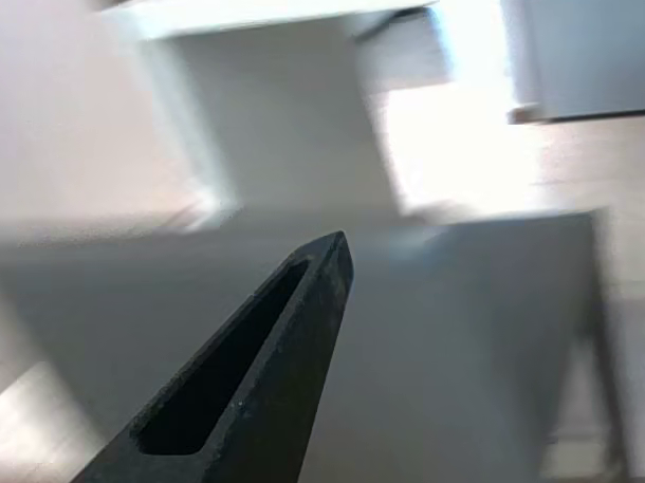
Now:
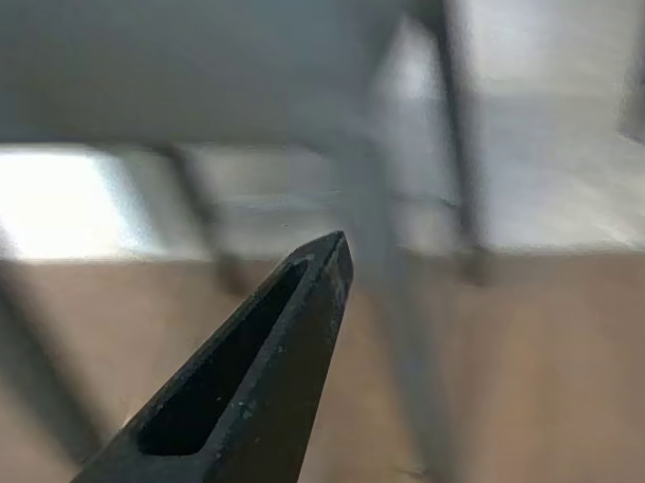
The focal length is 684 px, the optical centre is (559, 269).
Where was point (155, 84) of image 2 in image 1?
[359, 479]
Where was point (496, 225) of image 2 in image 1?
[644, 446]
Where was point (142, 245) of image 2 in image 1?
hidden
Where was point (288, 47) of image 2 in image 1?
[462, 462]
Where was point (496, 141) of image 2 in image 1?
out of view
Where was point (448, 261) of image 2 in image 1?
out of view
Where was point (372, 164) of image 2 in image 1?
out of view
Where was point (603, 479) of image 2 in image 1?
out of view
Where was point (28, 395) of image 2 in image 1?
out of view
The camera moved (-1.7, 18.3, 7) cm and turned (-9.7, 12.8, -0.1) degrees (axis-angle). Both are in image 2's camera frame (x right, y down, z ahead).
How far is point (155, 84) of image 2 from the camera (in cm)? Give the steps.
In image 1: (359, 479)
Lens distortion: small
Corrected for the turn = (359, 479) rotated by (9.7, -12.8, 0.1) degrees = (190, 370)
Parallax in y = 370 - 84 = 286 px
Pixels from centre = 370 - 269 = 101 px
Depth = (focal length * move down - pixels from centre * move ahead) / parallax = (684 * 18.3 - 101 * 7) / 286 = (12517.2 - 707) / 286 = 11810.2 / 286 = 41.3 cm
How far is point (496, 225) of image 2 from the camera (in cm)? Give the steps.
In image 1: (644, 446)
Lens distortion: small
Corrected for the turn = (644, 446) rotated by (9.7, -12.8, 0.1) degrees = (490, 326)
Parallax in y = 326 - 225 = 101 px
Pixels from centre = 326 - 269 = 57 px
Depth = (focal length * move down - pixels from centre * move ahead) / parallax = (684 * 18.3 - 57 * 7) / 101 = (12517.2 - 399) / 101 = 12118.2 / 101 = 120.0 cm
